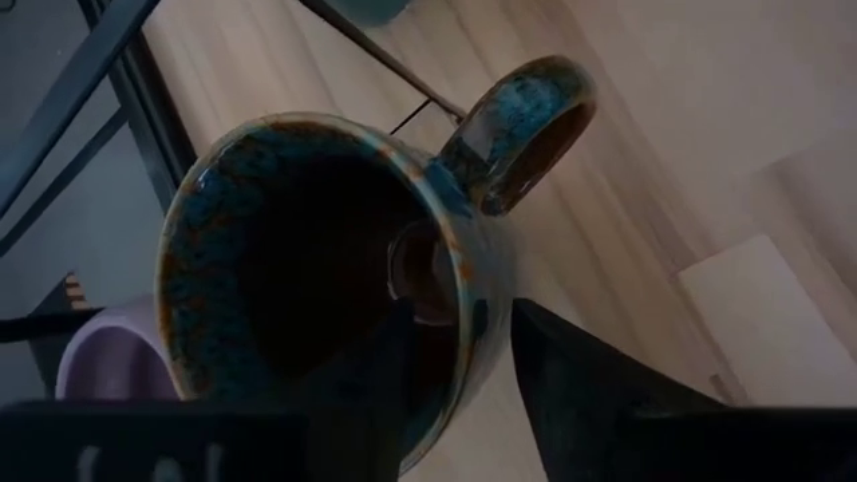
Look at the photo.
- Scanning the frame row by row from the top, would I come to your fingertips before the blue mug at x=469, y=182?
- No.
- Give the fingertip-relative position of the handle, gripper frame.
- 11 millimeters to the right, then 49 millimeters up, then 2 millimeters forward.
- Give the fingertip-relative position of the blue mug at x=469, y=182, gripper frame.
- 1 millimeter to the left, then 34 millimeters up, then 7 millimeters forward.
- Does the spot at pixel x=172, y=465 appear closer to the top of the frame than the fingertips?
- No.
